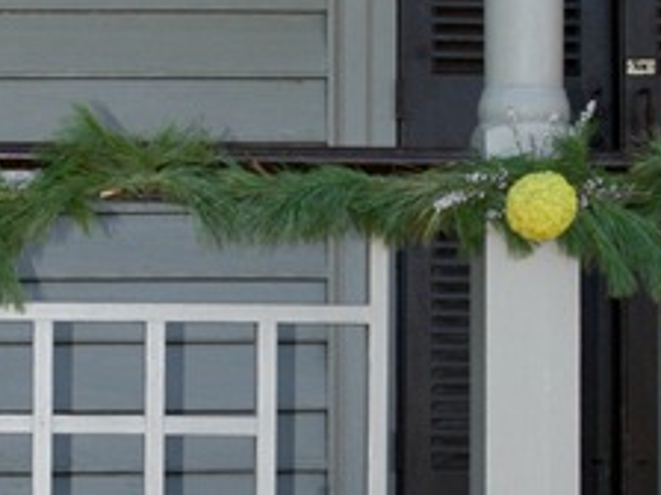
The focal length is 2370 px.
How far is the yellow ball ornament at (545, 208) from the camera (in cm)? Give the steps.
Edges: (539, 170), (539, 247)
Real size ~ 12.8 cm
Apparent size = 247 - 170 = 77 px
Depth = focal length * real size / apparent size = 2370 * 12.8 / 77 = 394.0 cm
